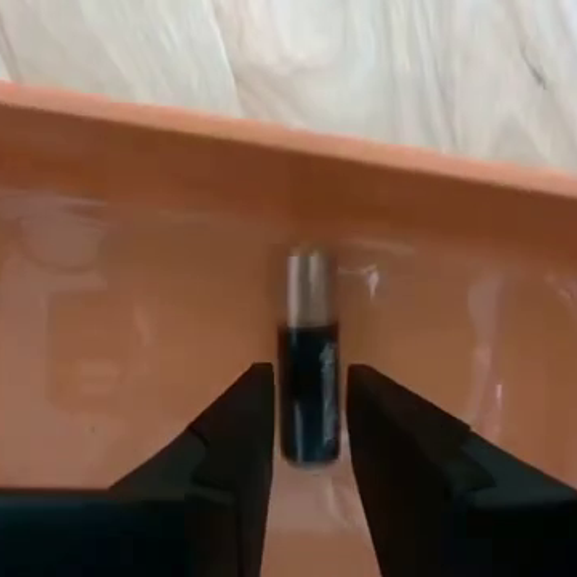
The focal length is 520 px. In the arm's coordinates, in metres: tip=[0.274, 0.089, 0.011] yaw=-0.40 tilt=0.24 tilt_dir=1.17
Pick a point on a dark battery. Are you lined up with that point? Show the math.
Dark battery: pixel (308, 347)
Going straight down, the gripper lands at: (310, 369)
Gap right in the picture ≈ 0.000 m
Gap up in the picture ≈ 0.004 m
Picture right, in the arm's axes = (cos(yaw), sin(yaw)) = (cos(-0.40), sin(-0.40)) = (0.921, -0.389)
Picture up, in the arm's axes = (-sin(yaw), cos(yaw)) = (0.389, 0.921)
Move = gap right × picture right + gap up × picture up = 0.000 × (0.921, -0.389) + 0.004 × (0.389, 0.921) = (0.002, 0.004) m
New position = tip + move = (0.274, 0.089) + (0.002, 0.004) = (0.276, 0.093) m
Distance to move = √(0.002² + 0.004²) = 0.004 m
Lined up (within 0.02 m)? 0.004 < 0.02, so yes
